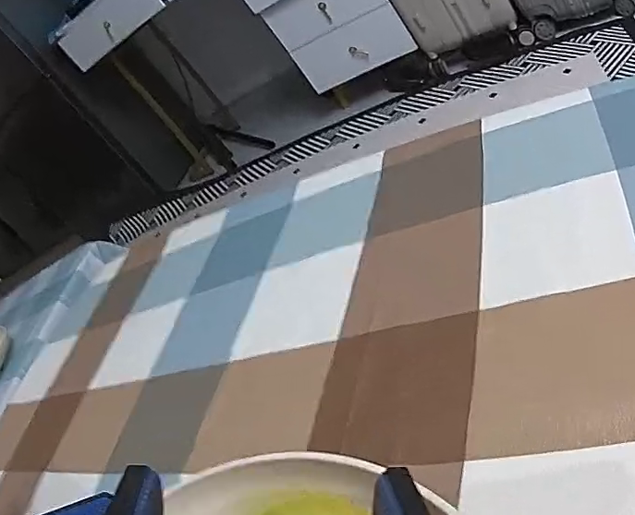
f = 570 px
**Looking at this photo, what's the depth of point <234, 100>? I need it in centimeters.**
about 244.4 cm

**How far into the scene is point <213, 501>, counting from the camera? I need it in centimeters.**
about 18.8 cm

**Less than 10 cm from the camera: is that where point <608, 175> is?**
no

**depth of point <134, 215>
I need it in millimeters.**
about 2356 mm

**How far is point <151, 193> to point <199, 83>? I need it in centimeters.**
about 53.7 cm

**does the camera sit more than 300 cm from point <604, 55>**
no

